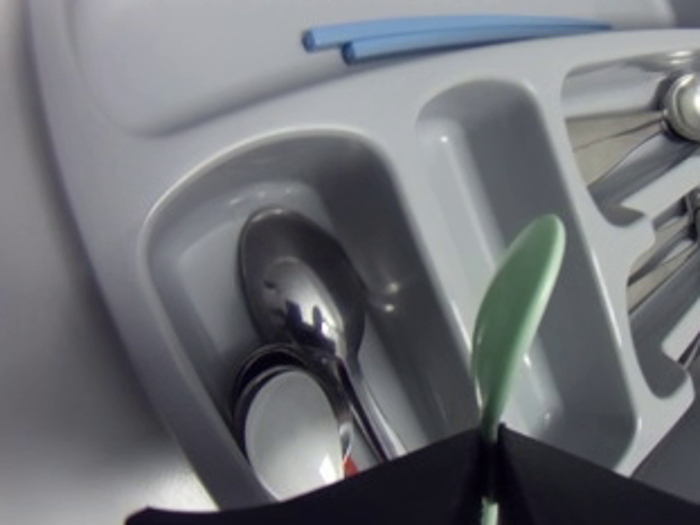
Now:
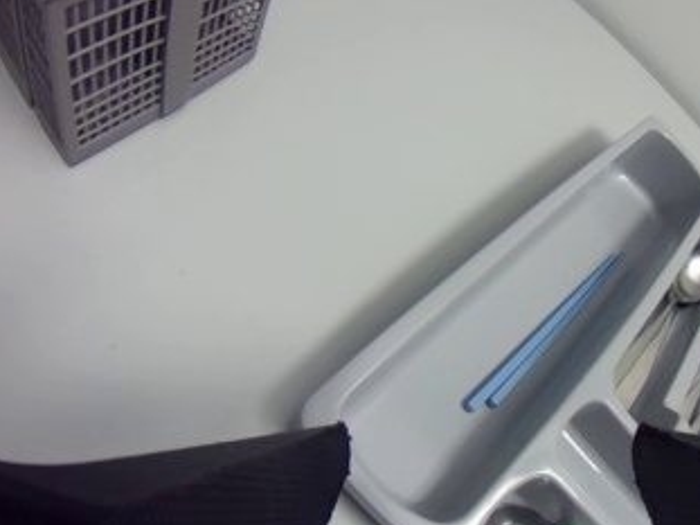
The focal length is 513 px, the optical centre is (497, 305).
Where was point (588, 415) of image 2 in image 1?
[493, 122]
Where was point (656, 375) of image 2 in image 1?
[615, 180]
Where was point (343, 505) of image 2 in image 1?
[37, 97]
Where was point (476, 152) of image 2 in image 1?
out of view
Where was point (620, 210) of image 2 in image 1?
out of view
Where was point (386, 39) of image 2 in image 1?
out of view
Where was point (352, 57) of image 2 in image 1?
out of view
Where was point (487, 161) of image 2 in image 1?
out of view
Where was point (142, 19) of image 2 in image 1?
out of view
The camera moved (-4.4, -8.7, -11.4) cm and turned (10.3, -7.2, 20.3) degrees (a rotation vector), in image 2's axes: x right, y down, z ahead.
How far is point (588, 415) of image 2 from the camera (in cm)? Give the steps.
Same point in image 1: (493, 122)
Lens distortion: too large to triangulate
Estimated depth ≈ 26.8 cm
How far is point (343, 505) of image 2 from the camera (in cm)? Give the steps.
Same point in image 1: (37, 97)
Lens distortion: too large to triangulate
Estimated depth ≈ 21.6 cm
